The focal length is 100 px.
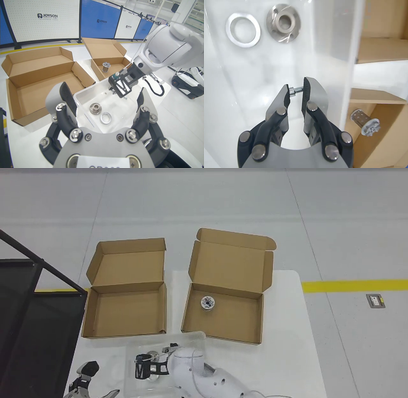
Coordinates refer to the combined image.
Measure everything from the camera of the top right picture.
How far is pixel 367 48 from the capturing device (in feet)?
0.563

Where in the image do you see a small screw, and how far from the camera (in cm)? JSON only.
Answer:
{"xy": [295, 90], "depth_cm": 12.0}

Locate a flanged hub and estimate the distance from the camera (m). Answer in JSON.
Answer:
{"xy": [283, 25], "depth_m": 0.155}

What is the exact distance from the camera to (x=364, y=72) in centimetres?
25.1

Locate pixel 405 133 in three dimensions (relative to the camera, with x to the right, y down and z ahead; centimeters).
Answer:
(30.9, 15.4, 29.9)

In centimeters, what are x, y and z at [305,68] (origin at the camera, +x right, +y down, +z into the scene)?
(-0.2, -2.9, 20.5)

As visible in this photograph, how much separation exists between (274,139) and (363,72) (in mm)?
255

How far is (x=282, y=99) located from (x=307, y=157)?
0.182 ft

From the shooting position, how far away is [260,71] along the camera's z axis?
0.598 ft

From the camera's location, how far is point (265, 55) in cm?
17.3

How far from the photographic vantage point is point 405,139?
0.317 meters

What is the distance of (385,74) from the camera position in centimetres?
27.5

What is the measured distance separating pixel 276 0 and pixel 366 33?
195 mm

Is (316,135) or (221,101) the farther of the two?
(221,101)

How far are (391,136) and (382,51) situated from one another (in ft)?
0.887

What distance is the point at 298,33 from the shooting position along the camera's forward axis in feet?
0.559

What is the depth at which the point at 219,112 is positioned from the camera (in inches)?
7.46

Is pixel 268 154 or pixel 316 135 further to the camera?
pixel 316 135

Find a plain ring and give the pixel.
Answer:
(243, 29)

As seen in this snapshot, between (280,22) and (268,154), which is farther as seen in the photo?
(280,22)
